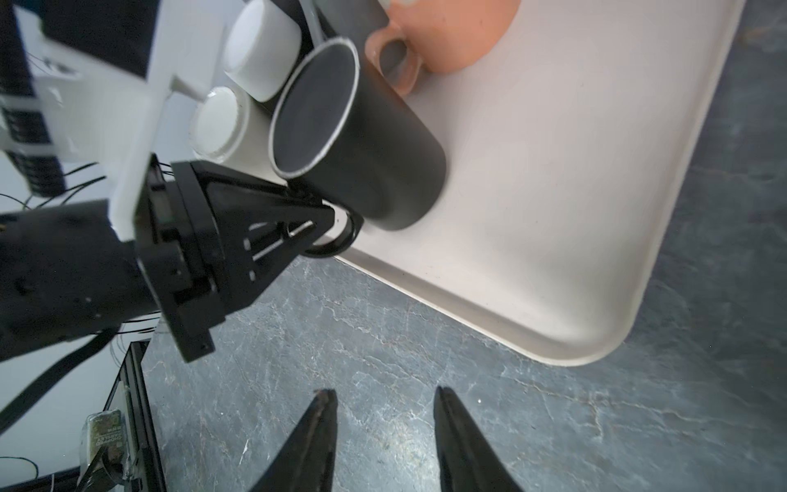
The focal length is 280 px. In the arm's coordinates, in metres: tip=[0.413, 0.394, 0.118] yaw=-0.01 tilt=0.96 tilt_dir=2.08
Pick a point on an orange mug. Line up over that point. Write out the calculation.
Orange mug: at (449, 31)
Spot straight below the gripper: (474, 373)
Gap right in the image ≈ 0.020 m (measured in the arm's xy plane; from this camera angle, the point appears left of the landing spot)
Gap up in the image ≈ 0.211 m
Image right, in the arm's axes = (cos(yaw), sin(yaw)) = (cos(-0.01), sin(-0.01)) = (1.000, -0.010)
Image up, in the arm's axes = (-sin(yaw), cos(yaw)) = (0.010, 1.000)
Move = gap right × image right + gap up × image up = 0.020 × (1.000, -0.010) + 0.211 × (0.010, 1.000) = (0.022, 0.211) m
Goal = tip + move = (0.413, 0.394) + (0.022, 0.211) = (0.435, 0.605) m
Length of the move = √(0.022² + 0.211²) = 0.212 m
Already lined up (within 0.02 m)? 0.212 ≥ 0.02, so no
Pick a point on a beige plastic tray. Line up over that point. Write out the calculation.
Beige plastic tray: at (567, 125)
Spot straight below the gripper: (474, 373)
Gap right in the image ≈ 0.075 m
Gap up in the image ≈ 0.135 m
Image right, in the arm's axes = (cos(yaw), sin(yaw)) = (cos(-0.01), sin(-0.01)) = (1.000, -0.010)
Image up, in the arm's axes = (-sin(yaw), cos(yaw)) = (0.010, 1.000)
Move = gap right × image right + gap up × image up = 0.075 × (1.000, -0.010) + 0.135 × (0.010, 1.000) = (0.076, 0.134) m
Goal = tip + move = (0.413, 0.394) + (0.076, 0.134) = (0.489, 0.528) m
Length of the move = √(0.076² + 0.134²) = 0.154 m
Already lined up (within 0.02 m)? 0.154 ≥ 0.02, so no
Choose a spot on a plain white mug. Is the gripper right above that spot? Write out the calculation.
Plain white mug: at (263, 39)
Spot straight below the gripper: (474, 373)
Gap right in the image ≈ -0.109 m
Gap up in the image ≈ 0.234 m
Image right, in the arm's axes = (cos(yaw), sin(yaw)) = (cos(-0.01), sin(-0.01)) = (1.000, -0.010)
Image up, in the arm's axes = (-sin(yaw), cos(yaw)) = (0.010, 1.000)
Move = gap right × image right + gap up × image up = -0.109 × (1.000, -0.010) + 0.234 × (0.010, 1.000) = (-0.107, 0.235) m
Goal = tip + move = (0.413, 0.394) + (-0.107, 0.235) = (0.306, 0.629) m
Length of the move = √((-0.107)² + 0.235²) = 0.258 m
Lined up (within 0.02 m)? 0.258 ≥ 0.02, so no
